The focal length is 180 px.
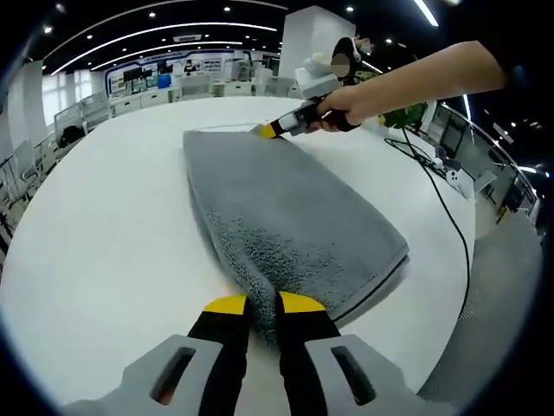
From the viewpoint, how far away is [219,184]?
19.0 centimetres

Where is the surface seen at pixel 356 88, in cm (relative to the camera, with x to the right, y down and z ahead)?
(12.5, -17.9, 20.5)

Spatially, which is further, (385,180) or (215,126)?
(215,126)

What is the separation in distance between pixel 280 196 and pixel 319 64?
22.5 centimetres

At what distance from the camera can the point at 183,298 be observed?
0.114 m

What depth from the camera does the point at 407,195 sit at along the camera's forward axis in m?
0.277

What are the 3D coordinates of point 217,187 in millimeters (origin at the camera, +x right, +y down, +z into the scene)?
(-56, -24, 185)

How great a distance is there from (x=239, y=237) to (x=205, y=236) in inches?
1.60

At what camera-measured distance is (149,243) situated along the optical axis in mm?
144

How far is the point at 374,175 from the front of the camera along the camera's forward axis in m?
0.310

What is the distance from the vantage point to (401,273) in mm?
149

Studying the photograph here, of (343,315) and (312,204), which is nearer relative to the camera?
(343,315)

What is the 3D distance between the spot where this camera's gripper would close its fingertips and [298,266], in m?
0.024

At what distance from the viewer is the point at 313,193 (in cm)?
19.9

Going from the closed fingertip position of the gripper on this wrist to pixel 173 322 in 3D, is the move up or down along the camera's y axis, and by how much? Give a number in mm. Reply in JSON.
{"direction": "down", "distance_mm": 28}

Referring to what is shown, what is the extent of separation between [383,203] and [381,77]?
0.634 ft

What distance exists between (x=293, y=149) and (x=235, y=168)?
4.68 inches

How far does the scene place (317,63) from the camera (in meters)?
0.212

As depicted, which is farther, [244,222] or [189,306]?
[244,222]

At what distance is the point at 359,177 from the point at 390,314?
23.4 centimetres

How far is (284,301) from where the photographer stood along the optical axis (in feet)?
0.303

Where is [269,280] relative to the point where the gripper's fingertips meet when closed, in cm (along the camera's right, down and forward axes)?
(0.1, -0.4, -0.8)

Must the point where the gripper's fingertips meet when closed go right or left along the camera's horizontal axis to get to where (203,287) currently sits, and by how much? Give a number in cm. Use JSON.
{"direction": "left", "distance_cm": 4.9}

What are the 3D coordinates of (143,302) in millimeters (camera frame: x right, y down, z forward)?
(-99, 70, 103)

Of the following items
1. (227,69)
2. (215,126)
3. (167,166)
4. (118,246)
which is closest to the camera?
(118,246)

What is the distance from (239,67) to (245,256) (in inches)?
146.09

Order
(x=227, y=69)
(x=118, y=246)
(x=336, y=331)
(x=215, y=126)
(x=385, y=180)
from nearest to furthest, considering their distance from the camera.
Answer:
(x=336, y=331) → (x=118, y=246) → (x=385, y=180) → (x=215, y=126) → (x=227, y=69)
